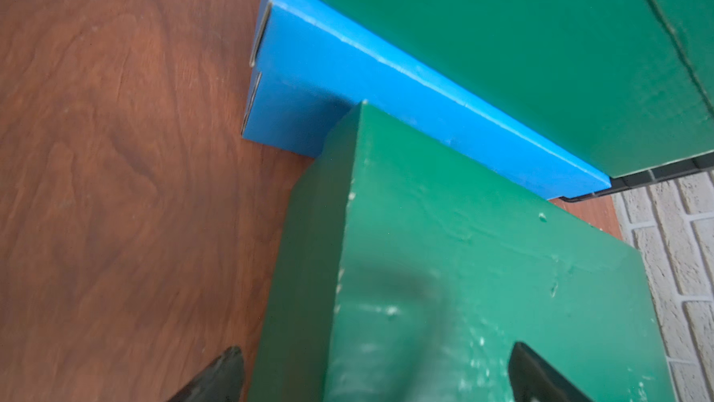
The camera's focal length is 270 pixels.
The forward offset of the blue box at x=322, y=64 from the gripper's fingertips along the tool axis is 0.078 m.
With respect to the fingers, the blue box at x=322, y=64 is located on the left.
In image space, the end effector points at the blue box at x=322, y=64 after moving up.
